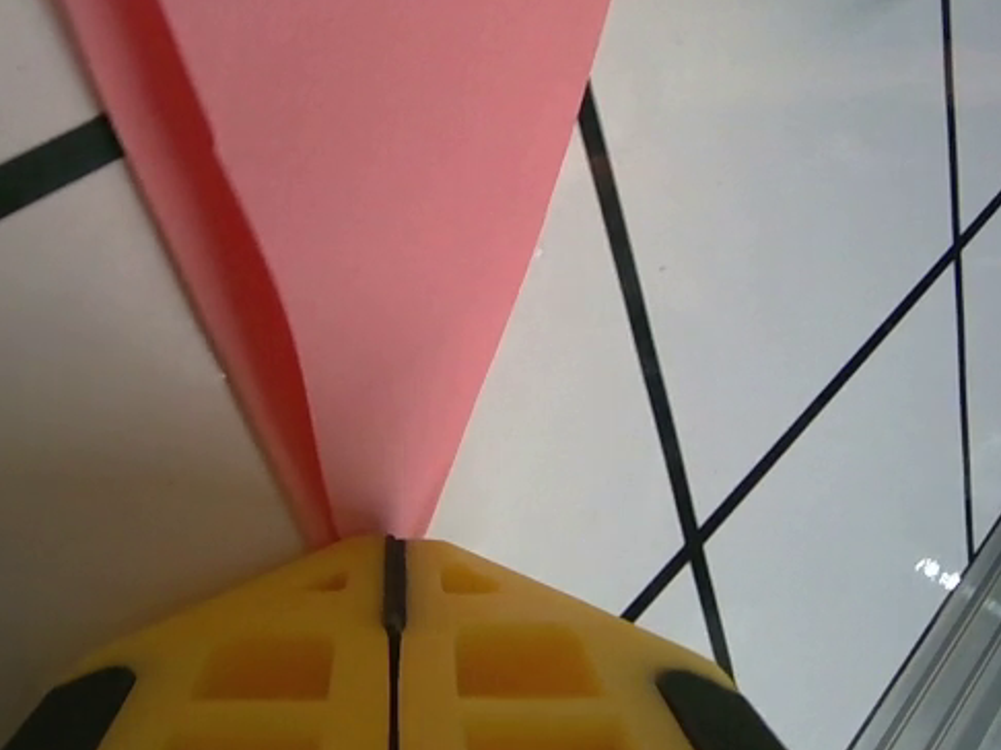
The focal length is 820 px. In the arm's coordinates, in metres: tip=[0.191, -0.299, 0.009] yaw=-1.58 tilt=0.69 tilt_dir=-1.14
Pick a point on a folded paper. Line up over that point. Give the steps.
Folded paper: pixel (369, 93)
Going straight down, the gripper lands at: (384, 571)
Offset right in the picture ≈ -0.003 m
Offset up in the picture ≈ 0.055 m
Picture right, in the arm's axes = (cos(yaw), sin(yaw)) = (cos(-1.58), sin(-1.58)) = (-0.009, -1.000)
Picture up, in the arm's axes = (-sin(yaw), cos(yaw)) = (1.000, -0.009)
Move = offset right · picture right + offset up · picture up = -0.003 · (-0.009, -1.000) + 0.055 · (1.000, -0.009) = (0.055, 0.003) m
New position = tip + move = (0.191, -0.299) + (0.055, 0.003) = (0.246, -0.296) m
Length of the move = √(0.055² + 0.003²) = 0.055 m
Lined up before the move (within 0.02 m)? 0.055 ≥ 0.02, so no
